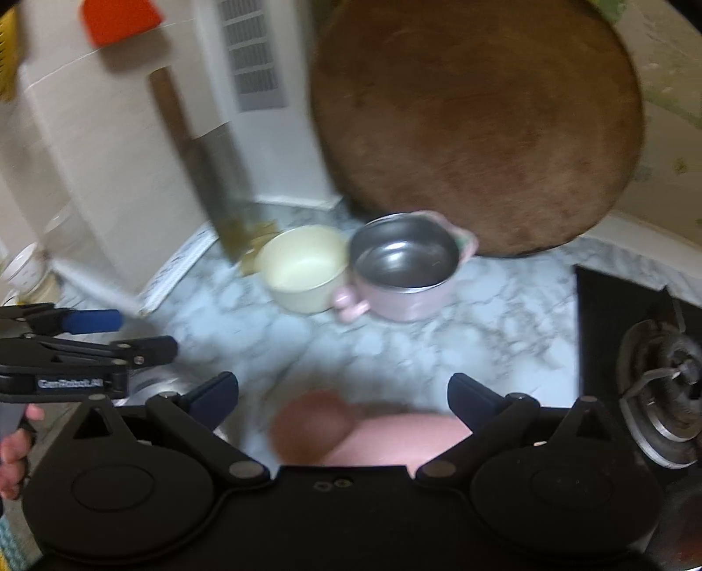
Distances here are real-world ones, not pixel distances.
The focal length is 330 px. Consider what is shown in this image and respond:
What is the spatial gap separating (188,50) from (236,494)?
463 millimetres

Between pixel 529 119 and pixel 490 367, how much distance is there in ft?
0.87

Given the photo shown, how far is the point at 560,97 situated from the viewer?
221 mm

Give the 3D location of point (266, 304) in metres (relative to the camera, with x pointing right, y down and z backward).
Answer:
(-0.102, 0.007, -0.413)

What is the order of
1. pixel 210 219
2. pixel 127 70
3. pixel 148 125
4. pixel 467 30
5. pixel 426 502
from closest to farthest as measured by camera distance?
pixel 426 502 → pixel 467 30 → pixel 127 70 → pixel 148 125 → pixel 210 219

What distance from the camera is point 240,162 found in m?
0.42

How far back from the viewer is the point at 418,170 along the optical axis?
355mm

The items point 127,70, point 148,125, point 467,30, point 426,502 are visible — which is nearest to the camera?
point 426,502

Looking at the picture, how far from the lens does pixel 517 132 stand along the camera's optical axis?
0.27 m

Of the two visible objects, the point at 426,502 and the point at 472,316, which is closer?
the point at 426,502

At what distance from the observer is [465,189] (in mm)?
353

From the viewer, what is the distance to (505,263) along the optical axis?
16.24 inches

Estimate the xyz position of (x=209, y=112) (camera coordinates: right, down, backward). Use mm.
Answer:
(-185, -254, -365)

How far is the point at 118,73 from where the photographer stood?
0.22 m

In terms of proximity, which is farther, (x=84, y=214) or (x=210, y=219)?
(x=210, y=219)

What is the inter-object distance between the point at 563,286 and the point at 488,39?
322 mm

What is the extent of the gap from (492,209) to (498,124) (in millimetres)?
112

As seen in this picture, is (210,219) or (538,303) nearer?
(538,303)

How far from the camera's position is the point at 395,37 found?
0.780 ft

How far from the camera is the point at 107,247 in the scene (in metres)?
0.29

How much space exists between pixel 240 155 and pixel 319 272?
0.673 ft

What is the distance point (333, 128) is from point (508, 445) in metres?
0.37

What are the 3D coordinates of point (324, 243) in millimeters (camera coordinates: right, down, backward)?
(-27, -72, -417)
